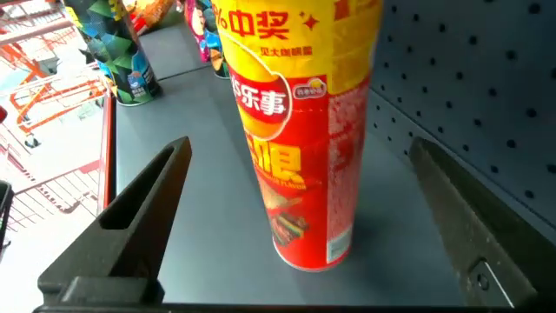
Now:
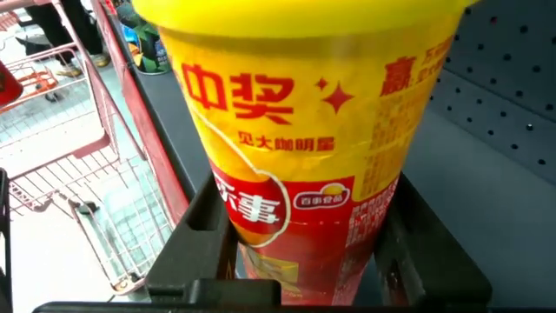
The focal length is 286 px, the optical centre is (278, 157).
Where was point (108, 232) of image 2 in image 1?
hidden
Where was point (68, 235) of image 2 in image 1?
hidden
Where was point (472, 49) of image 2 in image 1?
[437, 108]
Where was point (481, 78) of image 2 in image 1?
[448, 144]
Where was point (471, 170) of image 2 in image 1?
[425, 257]
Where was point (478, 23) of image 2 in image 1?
[441, 80]
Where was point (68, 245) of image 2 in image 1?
hidden
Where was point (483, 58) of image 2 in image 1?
[448, 121]
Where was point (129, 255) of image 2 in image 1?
hidden
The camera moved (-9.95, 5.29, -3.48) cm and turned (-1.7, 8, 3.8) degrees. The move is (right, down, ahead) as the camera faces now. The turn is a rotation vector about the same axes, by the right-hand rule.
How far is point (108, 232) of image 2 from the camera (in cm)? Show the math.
Match in image 1: hidden, so can't triangulate
Depth: about 115.7 cm
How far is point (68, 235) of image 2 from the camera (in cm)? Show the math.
Match in image 1: hidden, so can't triangulate
Depth: about 113.3 cm
